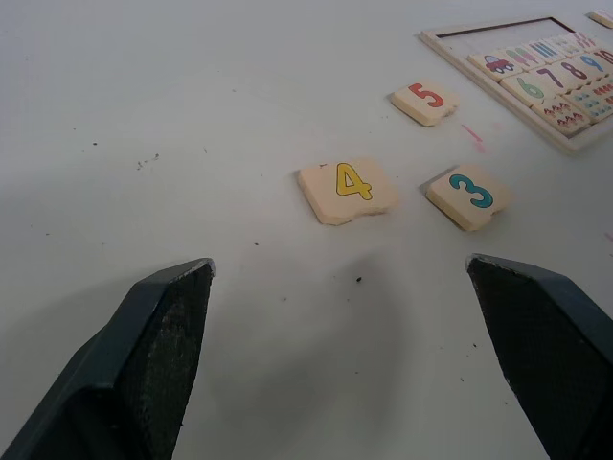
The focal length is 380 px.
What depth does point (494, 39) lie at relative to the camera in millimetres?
290

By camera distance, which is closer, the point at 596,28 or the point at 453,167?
the point at 453,167

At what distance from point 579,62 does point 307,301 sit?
0.32m

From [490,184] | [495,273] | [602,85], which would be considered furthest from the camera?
[602,85]

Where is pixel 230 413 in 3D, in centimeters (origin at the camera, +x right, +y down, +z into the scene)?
(-1.9, 4.7, 9.5)

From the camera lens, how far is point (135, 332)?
0.06 metres

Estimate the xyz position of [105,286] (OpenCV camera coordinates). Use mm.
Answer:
(-57, 16, 107)

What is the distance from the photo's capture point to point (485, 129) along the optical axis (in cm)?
20.8

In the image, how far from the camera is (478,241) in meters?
0.15

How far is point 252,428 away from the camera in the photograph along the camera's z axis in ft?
0.31

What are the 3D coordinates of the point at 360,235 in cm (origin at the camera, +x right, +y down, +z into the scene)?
(2.1, 0.2, 14.1)

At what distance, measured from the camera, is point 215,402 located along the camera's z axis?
9.6 cm

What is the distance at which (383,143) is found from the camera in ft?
0.59

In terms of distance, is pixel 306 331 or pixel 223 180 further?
pixel 223 180

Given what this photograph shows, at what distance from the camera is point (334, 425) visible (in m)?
0.10

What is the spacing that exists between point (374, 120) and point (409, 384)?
0.416 feet

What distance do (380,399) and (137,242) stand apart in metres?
0.09

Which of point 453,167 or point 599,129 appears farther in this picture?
point 599,129

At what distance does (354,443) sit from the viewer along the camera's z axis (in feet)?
0.33

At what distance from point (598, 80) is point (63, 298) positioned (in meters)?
0.37

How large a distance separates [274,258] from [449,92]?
0.523 ft

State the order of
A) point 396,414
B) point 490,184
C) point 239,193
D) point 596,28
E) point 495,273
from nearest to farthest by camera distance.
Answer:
point 495,273
point 396,414
point 239,193
point 490,184
point 596,28
